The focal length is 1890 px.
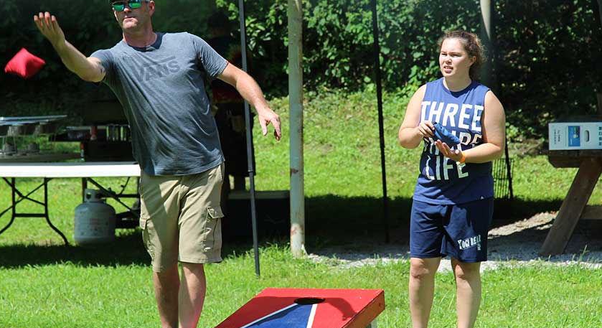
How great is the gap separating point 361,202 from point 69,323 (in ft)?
36.7

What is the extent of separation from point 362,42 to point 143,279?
1680 cm

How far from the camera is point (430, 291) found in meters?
8.90

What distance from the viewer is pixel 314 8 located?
30.6 m

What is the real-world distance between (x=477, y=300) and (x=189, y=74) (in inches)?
66.4

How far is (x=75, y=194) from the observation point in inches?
948

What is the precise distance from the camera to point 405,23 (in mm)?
29218

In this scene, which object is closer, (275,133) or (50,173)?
(275,133)

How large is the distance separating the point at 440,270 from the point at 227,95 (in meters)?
3.21

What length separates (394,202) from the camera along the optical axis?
22220 mm

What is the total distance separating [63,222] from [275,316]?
1145cm

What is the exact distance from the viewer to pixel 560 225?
1475 cm

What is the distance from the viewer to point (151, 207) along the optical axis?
8.68m

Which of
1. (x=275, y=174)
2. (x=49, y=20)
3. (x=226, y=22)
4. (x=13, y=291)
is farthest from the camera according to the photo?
(x=275, y=174)

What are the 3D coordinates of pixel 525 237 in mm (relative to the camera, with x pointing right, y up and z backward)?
(2005, -660, -16909)

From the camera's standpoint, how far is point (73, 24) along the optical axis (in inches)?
1253

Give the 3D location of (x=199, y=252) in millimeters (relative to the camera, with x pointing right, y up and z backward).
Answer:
(-452, -394, -8458)

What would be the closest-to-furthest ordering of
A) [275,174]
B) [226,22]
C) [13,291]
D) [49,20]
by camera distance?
[49,20]
[13,291]
[226,22]
[275,174]

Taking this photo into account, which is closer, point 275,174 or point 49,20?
point 49,20

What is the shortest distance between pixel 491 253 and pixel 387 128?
1330 cm

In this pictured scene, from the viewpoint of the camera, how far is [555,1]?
2519cm

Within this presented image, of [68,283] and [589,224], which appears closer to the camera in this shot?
[68,283]

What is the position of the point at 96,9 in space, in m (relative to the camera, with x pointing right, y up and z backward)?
(-3.40, 2.56, -31.49)
